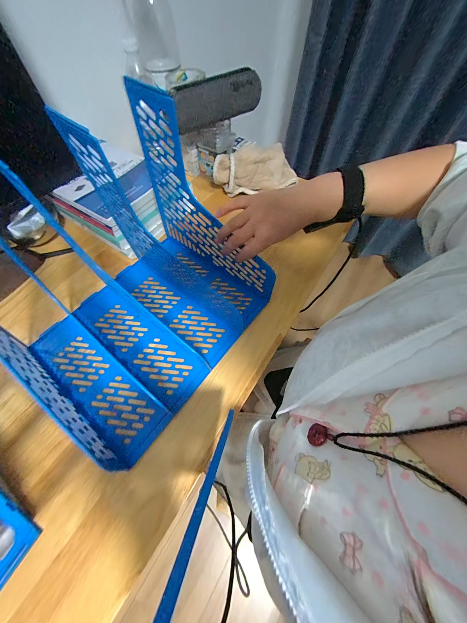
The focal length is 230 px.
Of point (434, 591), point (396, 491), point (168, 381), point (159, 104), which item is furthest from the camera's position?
point (168, 381)

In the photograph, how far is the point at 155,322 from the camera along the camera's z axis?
1.254ft

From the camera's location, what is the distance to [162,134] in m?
0.282

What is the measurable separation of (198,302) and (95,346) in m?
0.185

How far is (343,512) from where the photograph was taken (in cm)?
16.2

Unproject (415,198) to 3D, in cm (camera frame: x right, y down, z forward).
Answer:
(22.6, -14.2, 29.8)

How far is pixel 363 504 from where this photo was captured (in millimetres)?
150

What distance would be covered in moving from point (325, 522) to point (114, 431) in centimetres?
27.0

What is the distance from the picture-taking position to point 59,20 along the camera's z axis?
1.666 ft

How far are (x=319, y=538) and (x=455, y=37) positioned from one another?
0.575m

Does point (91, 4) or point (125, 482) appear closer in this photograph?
point (125, 482)

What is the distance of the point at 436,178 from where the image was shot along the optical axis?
284 mm

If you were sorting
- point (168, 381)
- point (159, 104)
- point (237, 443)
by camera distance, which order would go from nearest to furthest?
point (159, 104) < point (168, 381) < point (237, 443)

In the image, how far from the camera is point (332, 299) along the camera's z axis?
1294 mm

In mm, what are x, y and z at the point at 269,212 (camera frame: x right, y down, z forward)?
(45, -131, 302)

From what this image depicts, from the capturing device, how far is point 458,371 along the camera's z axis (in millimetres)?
144

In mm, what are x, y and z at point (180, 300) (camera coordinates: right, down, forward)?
(-101, -20, 407)

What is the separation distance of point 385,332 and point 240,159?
477mm

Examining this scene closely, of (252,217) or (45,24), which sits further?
(45,24)

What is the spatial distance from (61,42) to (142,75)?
28.9 cm

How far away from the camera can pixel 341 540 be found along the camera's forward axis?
15.3 cm

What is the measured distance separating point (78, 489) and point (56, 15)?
968 millimetres

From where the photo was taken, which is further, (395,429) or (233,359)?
(233,359)
